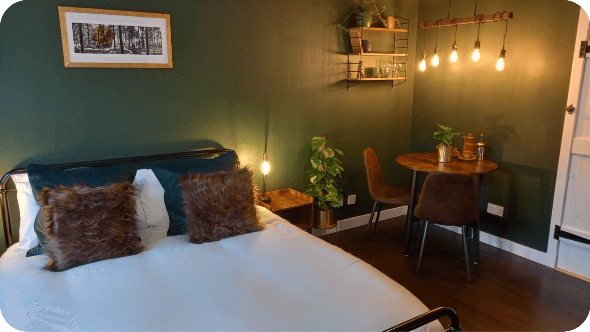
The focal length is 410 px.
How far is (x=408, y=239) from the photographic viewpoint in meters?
3.62

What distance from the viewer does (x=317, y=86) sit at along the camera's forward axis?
381 centimetres

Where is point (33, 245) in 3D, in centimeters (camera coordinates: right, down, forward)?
(-151, 46, 238)

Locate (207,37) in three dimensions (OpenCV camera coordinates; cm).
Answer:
(-66, -97, 311)

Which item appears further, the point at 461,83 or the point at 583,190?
the point at 461,83

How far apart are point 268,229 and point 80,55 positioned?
166cm

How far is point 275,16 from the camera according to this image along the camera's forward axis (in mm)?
3426

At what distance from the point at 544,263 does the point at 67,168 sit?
3.76m

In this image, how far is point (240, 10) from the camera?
323 centimetres

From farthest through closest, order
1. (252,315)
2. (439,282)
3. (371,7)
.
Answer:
(371,7)
(439,282)
(252,315)

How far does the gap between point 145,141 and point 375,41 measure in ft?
7.90

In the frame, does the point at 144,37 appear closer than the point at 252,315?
No

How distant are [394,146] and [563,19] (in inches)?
74.5

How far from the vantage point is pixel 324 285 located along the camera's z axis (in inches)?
76.6

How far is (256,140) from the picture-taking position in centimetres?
351

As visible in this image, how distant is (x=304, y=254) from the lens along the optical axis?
227 cm

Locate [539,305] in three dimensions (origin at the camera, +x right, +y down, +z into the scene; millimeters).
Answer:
(1701, 974, 2861)

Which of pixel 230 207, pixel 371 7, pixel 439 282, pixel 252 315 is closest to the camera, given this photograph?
pixel 252 315

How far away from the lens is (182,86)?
3064 millimetres

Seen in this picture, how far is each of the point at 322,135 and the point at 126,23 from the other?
1941 mm

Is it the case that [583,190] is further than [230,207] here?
Yes

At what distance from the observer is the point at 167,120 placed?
3047 mm

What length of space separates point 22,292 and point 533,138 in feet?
12.2
